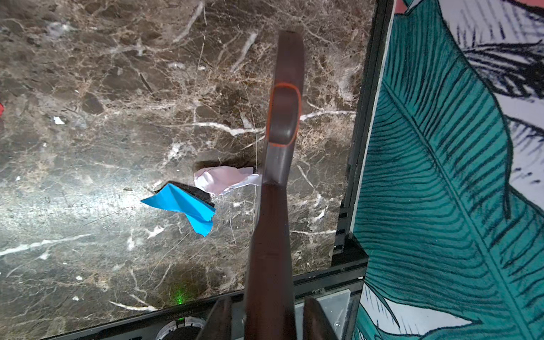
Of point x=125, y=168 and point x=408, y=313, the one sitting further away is point x=408, y=313.
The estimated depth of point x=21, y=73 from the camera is 18.5 centimeters.
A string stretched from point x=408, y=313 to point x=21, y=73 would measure 50.7 centimeters.
